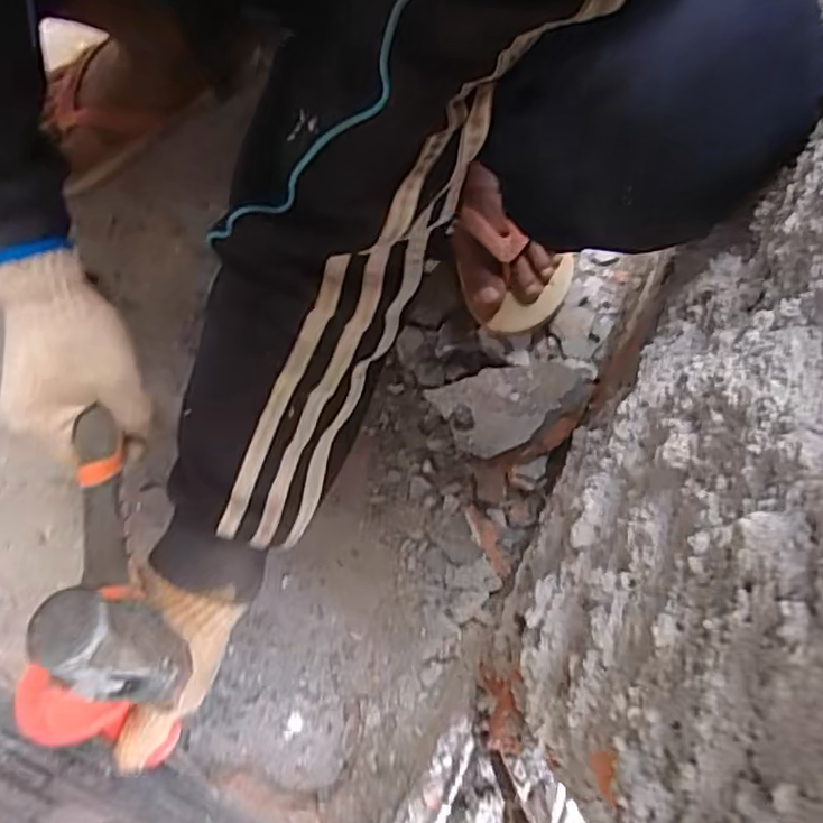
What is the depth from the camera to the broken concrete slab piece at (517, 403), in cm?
57.3
